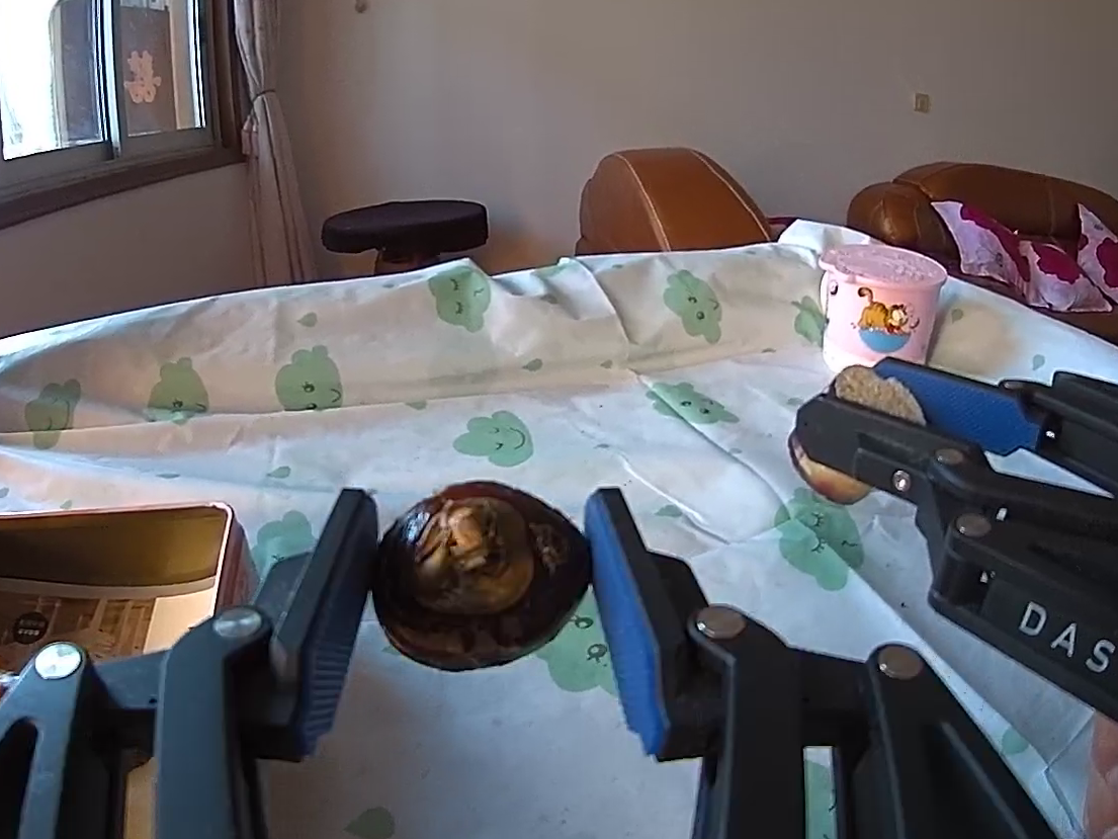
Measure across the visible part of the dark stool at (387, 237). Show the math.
True span ~ 57.2 cm
Edges: (323, 246), (488, 224)
Apparent span = sqrt((488 - 323)**2 + (246 - 224)**2) = 166 px
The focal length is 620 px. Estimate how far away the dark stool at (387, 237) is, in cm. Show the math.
Distance from the camera = focal length * true span / apparent span = 620 * 57.2 / 166 = 213.6 cm
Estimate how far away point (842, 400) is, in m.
0.138
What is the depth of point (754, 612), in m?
0.209
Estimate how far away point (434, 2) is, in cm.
222.4
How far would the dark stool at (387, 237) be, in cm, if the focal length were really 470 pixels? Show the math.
Distance from the camera = focal length * true span / apparent span = 470 * 57.2 / 166 = 162.0 cm
